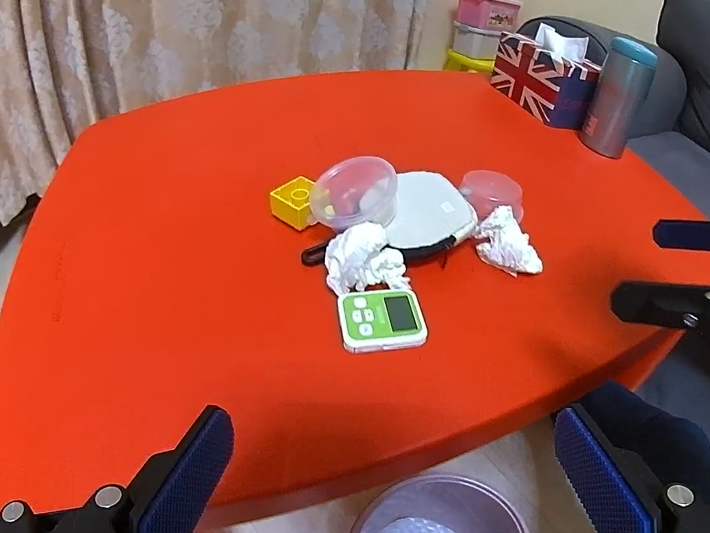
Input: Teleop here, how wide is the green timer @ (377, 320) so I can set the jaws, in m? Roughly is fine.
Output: My estimate is 0.05 m.
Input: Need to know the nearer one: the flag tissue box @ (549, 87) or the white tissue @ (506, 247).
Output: That would be the white tissue.
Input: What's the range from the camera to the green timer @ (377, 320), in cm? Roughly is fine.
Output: It's roughly 22 cm from the lens.
